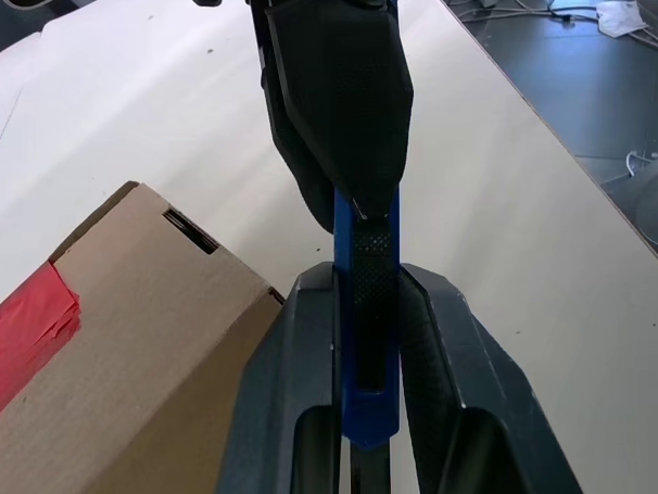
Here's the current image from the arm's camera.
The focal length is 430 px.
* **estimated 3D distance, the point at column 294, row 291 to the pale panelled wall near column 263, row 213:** No pale panelled wall in view
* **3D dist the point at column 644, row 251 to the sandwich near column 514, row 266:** Not in view
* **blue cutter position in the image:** column 368, row 315
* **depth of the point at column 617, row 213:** 197 mm
